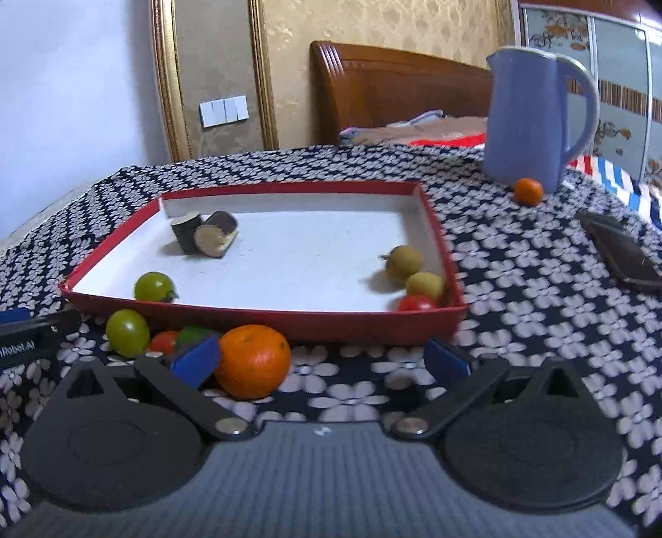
Would you say the spot at [284, 414] sits under 34 centimeters away from the camera?
A: Yes
B: No
-> A
Would you say the small mandarin at pixel [528, 190] sits under 20 centimeters away from the camera?
A: No
B: Yes
-> A
Would you say the blue jug at pixel [533, 120] sits under 20 centimeters away from the camera?
A: Yes
B: No
-> B
Would you say the red-rimmed tray at pixel [265, 320] sits under 7 centimeters away from the camera?
A: Yes
B: No
-> B
Would you say the green tomato at pixel [154, 286] sits under 10 centimeters away from the camera?
A: No
B: Yes
-> A
Would you say the spot at [494, 301] sits under 10 centimeters away from the camera?
A: No
B: Yes
-> A
Tell me if the spot at [86, 292] is farther away than the spot at [471, 313].
A: Yes
B: No
-> A
